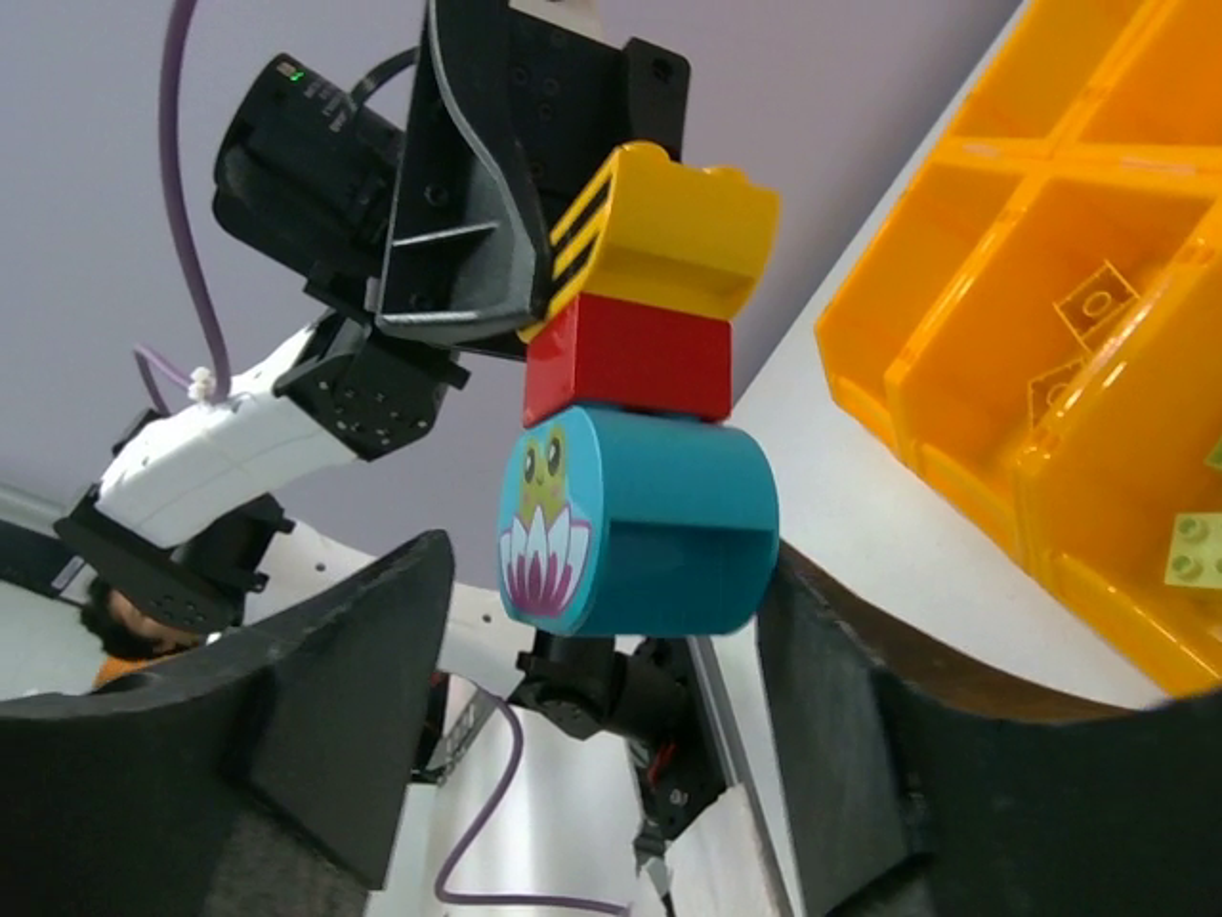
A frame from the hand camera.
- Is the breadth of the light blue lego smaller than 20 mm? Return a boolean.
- False
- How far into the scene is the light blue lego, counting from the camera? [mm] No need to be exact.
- Around 112 mm.
